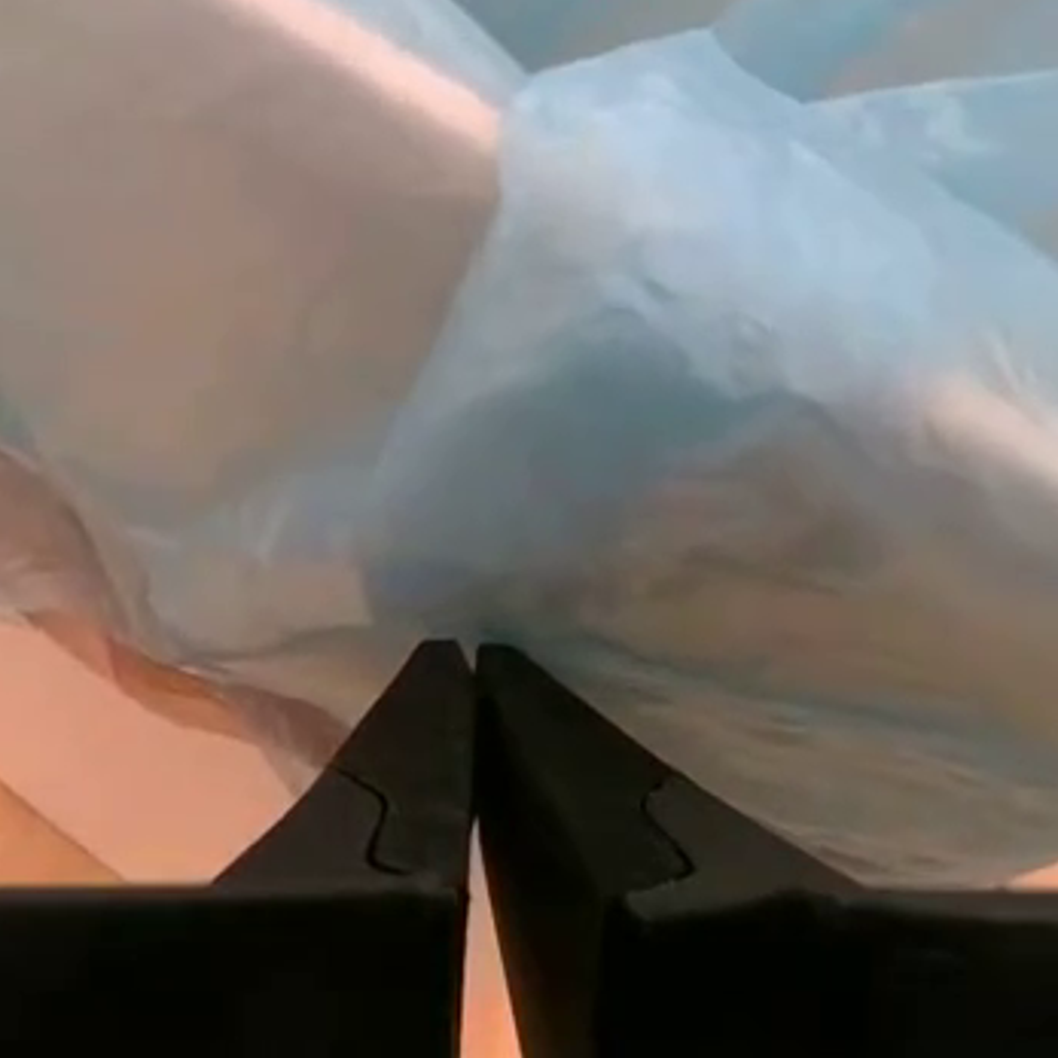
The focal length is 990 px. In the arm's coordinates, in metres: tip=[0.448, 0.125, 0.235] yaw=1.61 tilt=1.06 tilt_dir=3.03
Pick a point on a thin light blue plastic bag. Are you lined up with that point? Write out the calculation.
Thin light blue plastic bag: pixel (718, 425)
Spot straight below the gripper: (479, 697)
Error right in the image ≈ 0.007 m
Error up in the image ≈ 0.004 m
Image right, in the arm's axes = (cos(yaw), sin(yaw)) = (cos(1.61), sin(1.61)) = (-0.039, 0.999)
Image up, in the arm's axes = (-sin(yaw), cos(yaw)) = (-0.999, -0.039)
Move = error right * image right + error up * image up = 0.007 * (-0.039, 0.999) + 0.004 * (-0.999, -0.039) = (-0.004, 0.007) m
New position = tip + move = (0.448, 0.125) + (-0.004, 0.007) = (0.444, 0.132) m
Length of the move = sqrt((-0.004)^2 + 0.007^2) = 0.008 m
Lined up (within 0.02 m)? 0.008 < 0.02, so yes
